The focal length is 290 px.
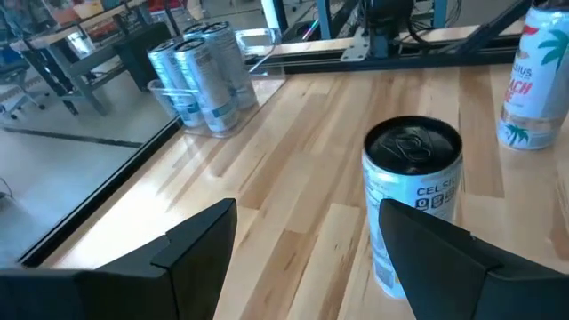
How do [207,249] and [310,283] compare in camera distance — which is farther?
[310,283]

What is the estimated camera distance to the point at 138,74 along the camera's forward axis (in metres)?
3.166

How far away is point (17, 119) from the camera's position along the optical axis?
147.77 inches

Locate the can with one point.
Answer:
[412, 202]

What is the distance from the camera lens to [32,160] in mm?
2737

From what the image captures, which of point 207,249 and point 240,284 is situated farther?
point 240,284

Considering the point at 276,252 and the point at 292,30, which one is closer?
the point at 276,252

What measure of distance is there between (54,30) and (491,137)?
373.3 centimetres

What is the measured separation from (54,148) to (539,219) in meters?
3.584

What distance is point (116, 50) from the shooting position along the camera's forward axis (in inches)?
119.77

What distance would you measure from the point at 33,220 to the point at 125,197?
2.167 metres

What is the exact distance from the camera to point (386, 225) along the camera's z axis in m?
0.102

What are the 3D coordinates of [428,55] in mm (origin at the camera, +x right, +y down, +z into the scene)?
(258, -194, 518)

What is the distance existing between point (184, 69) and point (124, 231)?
0.261 meters

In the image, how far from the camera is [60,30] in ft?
9.068

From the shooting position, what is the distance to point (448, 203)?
17.0cm

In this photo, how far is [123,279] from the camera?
4.3 cm

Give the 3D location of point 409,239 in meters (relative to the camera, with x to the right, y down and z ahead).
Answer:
(0.037, 0.023, 0.086)
